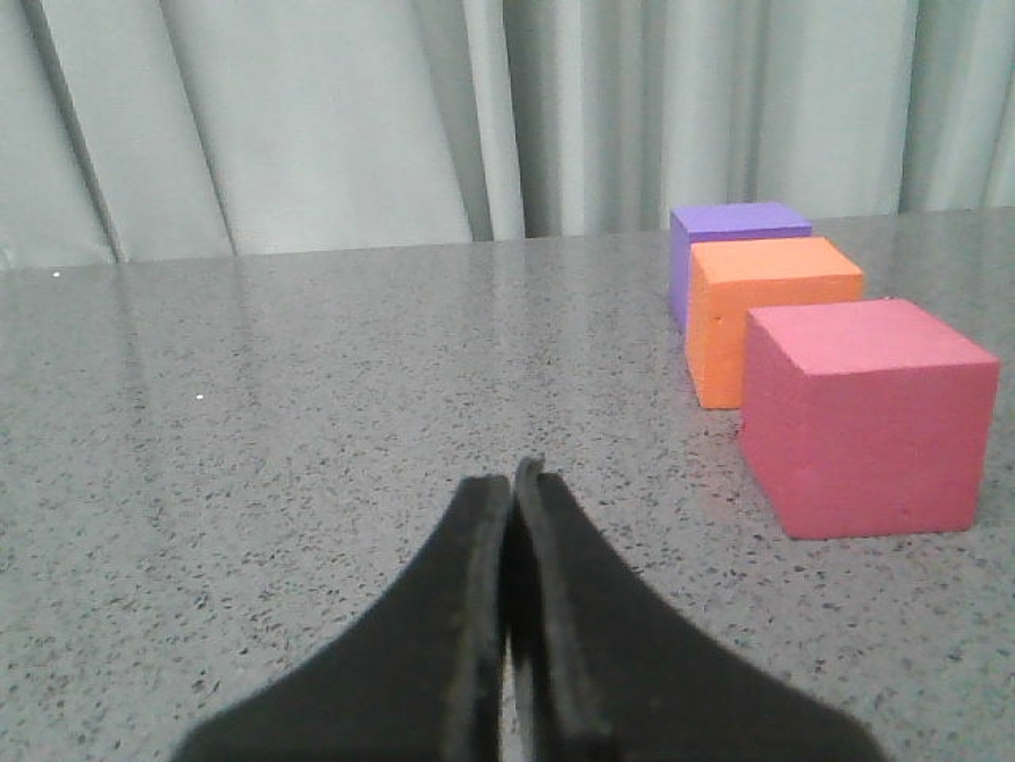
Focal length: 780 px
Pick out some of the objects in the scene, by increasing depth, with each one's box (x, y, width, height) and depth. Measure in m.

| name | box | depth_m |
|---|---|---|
| red block | [739, 300, 260, 238] | 0.236 |
| orange block | [685, 237, 178, 171] | 0.320 |
| purple block | [669, 202, 143, 130] | 0.409 |
| white curtain | [0, 0, 1015, 268] | 0.598 |

